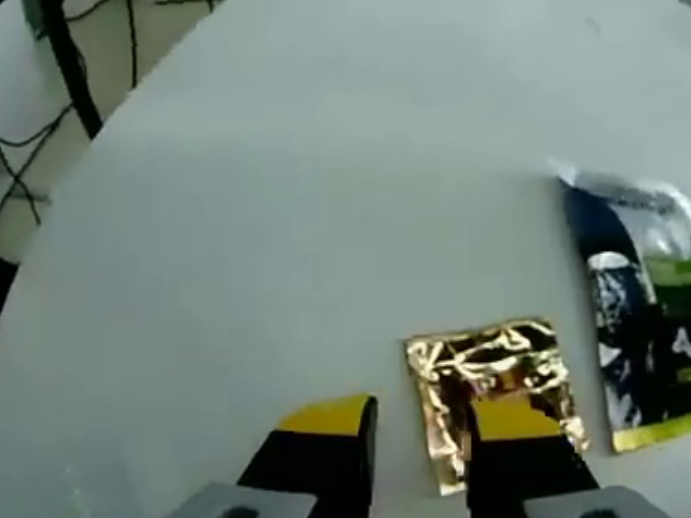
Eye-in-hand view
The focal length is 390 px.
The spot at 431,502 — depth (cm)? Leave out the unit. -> 11.6
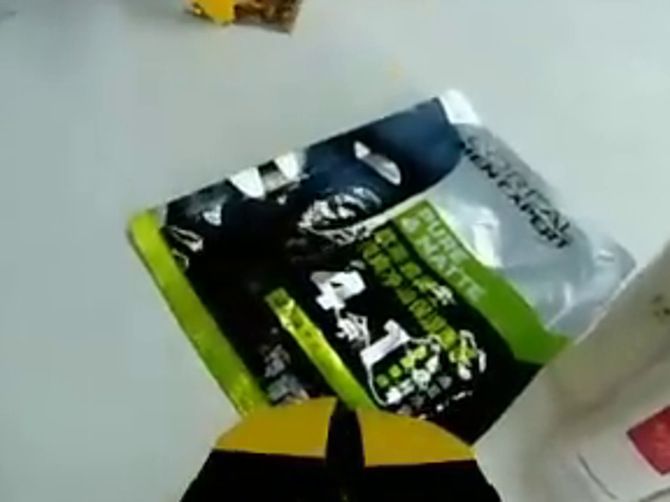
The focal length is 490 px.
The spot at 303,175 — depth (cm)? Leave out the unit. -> 17.5
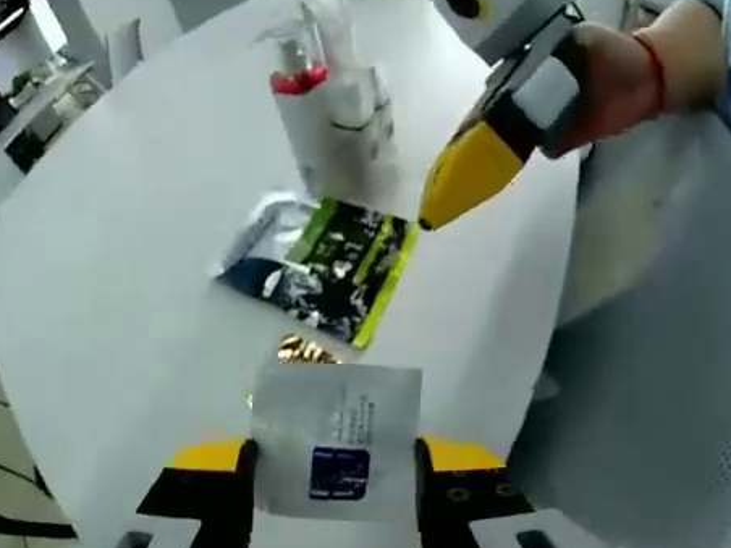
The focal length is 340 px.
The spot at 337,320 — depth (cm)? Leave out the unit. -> 25.3
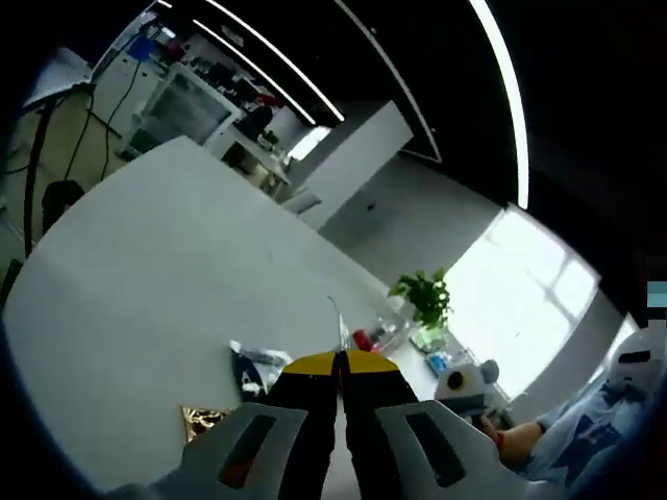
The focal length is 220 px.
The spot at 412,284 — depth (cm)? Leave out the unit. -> 120.2
